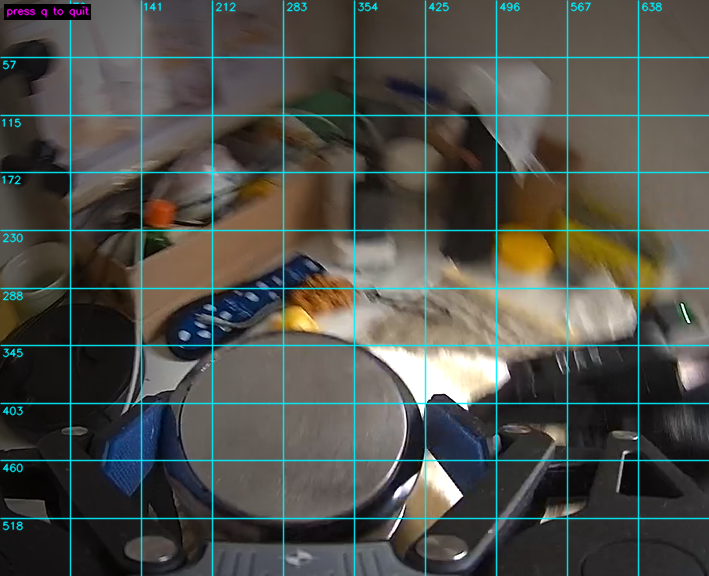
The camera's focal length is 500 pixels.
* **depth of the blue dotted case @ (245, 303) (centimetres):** 50
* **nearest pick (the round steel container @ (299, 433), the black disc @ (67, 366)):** round steel container
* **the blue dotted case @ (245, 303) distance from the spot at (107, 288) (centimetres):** 14
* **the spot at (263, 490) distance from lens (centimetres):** 10
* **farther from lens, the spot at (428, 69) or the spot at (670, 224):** spot at (428, 69)
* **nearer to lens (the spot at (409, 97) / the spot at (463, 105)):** spot at (463, 105)
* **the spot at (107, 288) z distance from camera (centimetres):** 44
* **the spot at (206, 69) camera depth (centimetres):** 52
